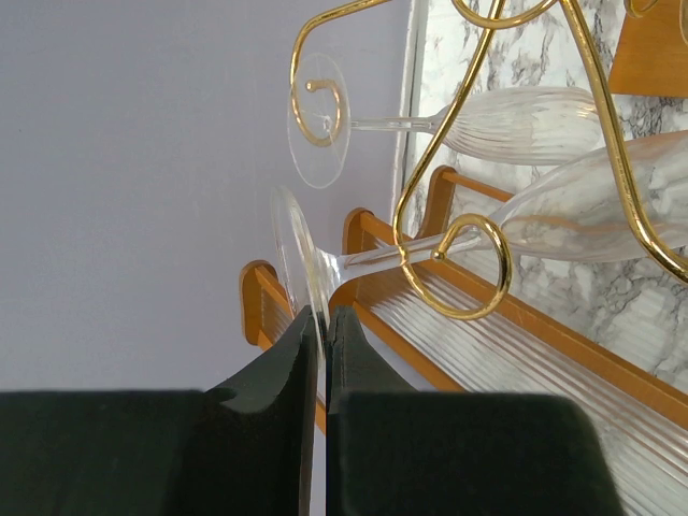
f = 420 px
Does the point at (113,84) lie beyond 900 mm of the camera?
no
Relative to the camera, is the point at (108,304) farther off than the point at (344,316)?
yes
Quick one: depth of the point at (482,58)?
148 mm
Would you say the point at (109,158) sits under 800 mm away from the camera?
yes
I want to know how far the point at (428,87) is from the camera.
584 mm
Looking at this photo, what's the depth of the point at (173,290)?
550 mm
How far is the point at (482,58) located from the point at (113,84)?
422 mm
